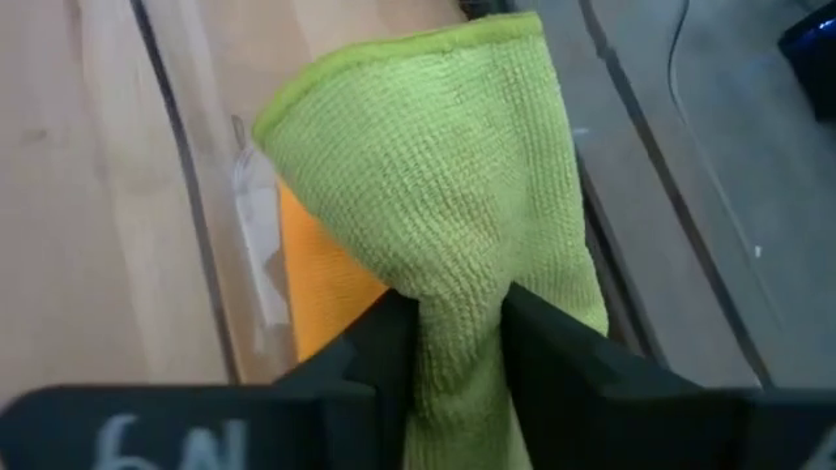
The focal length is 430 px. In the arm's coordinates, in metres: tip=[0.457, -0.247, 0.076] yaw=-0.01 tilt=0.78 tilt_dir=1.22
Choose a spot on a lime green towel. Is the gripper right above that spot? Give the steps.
Lime green towel: at (413, 137)
Going straight down, the gripper lands at: (386, 341)
Offset right in the image ≈ -0.022 m (as if seen from straight overhead; perspective puts the point's pixel right of the landing spot)
Offset up in the image ≈ 0.029 m
Image right, in the arm's axes = (cos(yaw), sin(yaw)) = (cos(-0.01), sin(-0.01)) = (1.000, -0.010)
Image up, in the arm's axes = (-sin(yaw), cos(yaw)) = (0.010, 1.000)
Move = offset right × image right + offset up × image up = -0.022 × (1.000, -0.010) + 0.029 × (0.010, 1.000) = (-0.022, 0.029) m
New position = tip + move = (0.457, -0.247) + (-0.022, 0.029) = (0.435, -0.218) m
Distance to move = √((-0.022)² + 0.029²) = 0.036 m
Lined up (within 0.02 m)? 0.036 ≥ 0.02, so no
